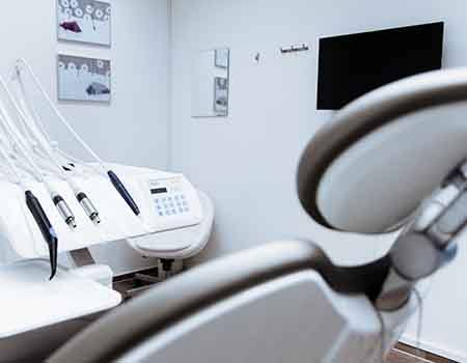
Looking through the camera, the point at (401, 297) is about 1.19 m away.
From the viewpoint of this photo, the control panel seen at (173, 202) is 2.13 m away.
The camera depth at the dental handpiece seen at (44, 229) is 1.79 m.
The straight-line distance between the control panel seen at (173, 202) and the dental handpiece seen at (44, 229) is 0.45 m.
Straight-line distance, the point at (86, 215) to the point at (30, 200): 0.15 m.
Of the two, the point at (435, 306) and the point at (30, 200), the one nearest the camera is the point at (30, 200).
